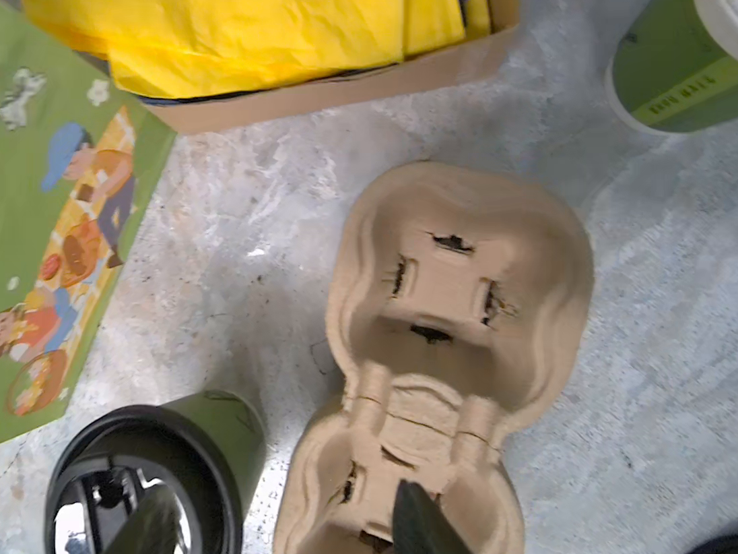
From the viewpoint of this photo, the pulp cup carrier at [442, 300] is 9.9 inches away.
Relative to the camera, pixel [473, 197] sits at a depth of 8.3 inches.
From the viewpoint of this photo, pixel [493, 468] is 8.4 inches away.
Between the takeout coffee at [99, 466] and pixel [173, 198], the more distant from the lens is pixel [173, 198].
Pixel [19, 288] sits 8.3 inches from the camera.
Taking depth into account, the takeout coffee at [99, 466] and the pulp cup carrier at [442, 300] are 6.9 inches apart.
